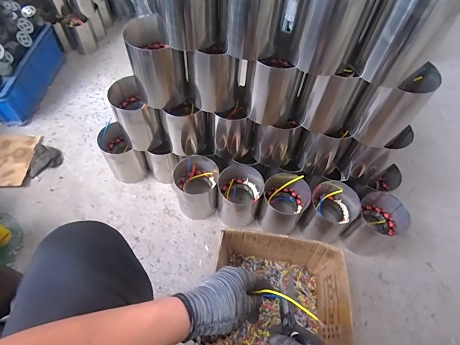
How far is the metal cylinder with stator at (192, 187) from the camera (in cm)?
88.5
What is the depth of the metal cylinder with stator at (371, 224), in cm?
85.1
